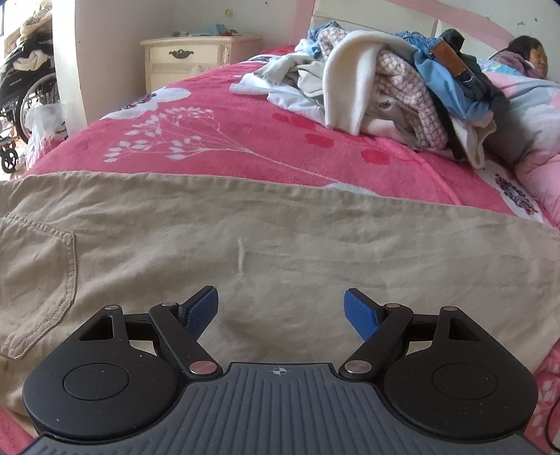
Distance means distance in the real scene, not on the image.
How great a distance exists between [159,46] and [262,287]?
1397 millimetres

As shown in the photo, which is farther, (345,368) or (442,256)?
(442,256)

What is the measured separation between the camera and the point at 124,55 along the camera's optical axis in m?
1.02

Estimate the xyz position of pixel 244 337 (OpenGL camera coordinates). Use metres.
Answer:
(-0.022, -0.064, -0.146)

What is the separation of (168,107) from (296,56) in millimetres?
278

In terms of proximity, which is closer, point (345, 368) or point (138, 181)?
point (345, 368)

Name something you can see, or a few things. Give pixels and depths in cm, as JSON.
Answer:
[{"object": "bed", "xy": [245, 133], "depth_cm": 34.2}, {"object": "trousers", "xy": [280, 238], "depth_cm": 20.8}]

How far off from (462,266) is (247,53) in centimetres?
134.2

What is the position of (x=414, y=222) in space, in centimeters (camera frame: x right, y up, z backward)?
(13.3, 0.7, -23.8)

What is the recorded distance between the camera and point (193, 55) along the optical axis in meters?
1.00

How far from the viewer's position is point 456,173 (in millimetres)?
361

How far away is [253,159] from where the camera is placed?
28.9 centimetres

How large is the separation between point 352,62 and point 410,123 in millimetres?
138

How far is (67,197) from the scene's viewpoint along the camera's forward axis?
0.602 feet

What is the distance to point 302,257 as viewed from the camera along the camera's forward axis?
0.648ft

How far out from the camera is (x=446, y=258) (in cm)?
20.5

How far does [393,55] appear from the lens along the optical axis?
1.069 ft

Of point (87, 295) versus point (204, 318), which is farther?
point (87, 295)
